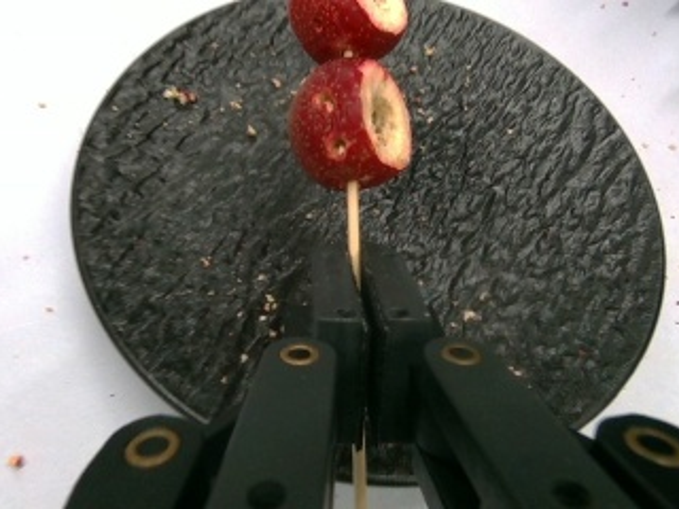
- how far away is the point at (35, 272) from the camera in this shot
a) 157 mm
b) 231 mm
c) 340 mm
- a)
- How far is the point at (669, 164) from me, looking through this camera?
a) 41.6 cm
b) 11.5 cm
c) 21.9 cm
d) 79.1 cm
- c)
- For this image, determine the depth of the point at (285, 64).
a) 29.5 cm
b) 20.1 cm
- b)
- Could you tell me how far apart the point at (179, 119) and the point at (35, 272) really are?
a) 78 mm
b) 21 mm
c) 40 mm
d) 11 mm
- a)
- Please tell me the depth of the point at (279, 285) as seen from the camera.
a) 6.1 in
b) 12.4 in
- a)
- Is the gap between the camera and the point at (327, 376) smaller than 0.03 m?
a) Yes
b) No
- b)
